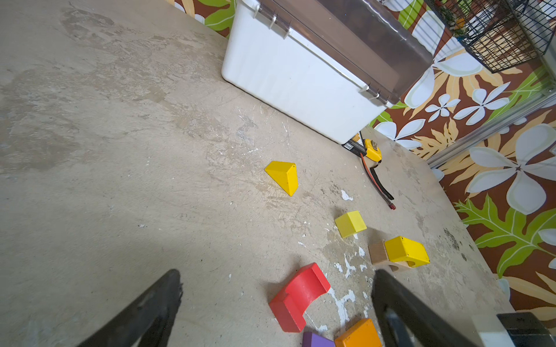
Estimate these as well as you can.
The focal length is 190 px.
[request] Would nudging the plain wood arch at column 377, row 252 a little to the left in the camera's view make the gap between the plain wood arch at column 377, row 252 and the gripper larger or smaller?
[reply] smaller
[request] Moving sideways at a steady speed, the plain wood arch at column 377, row 252 would exit the picture quickest by heading which way, right or left?
[reply] right
